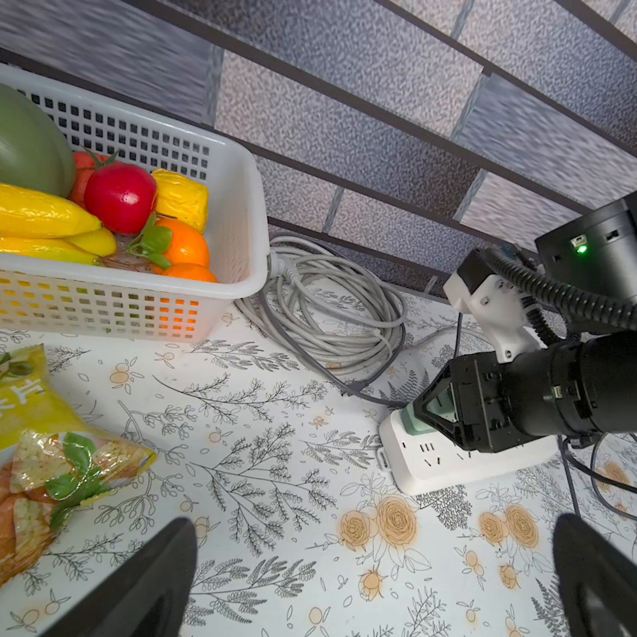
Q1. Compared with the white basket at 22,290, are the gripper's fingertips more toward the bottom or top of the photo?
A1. bottom

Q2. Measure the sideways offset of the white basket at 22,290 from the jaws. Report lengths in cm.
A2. 24.2 cm left

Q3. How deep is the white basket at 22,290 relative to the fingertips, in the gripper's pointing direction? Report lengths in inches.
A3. 6.9 in

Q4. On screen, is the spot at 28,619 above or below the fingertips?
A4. below

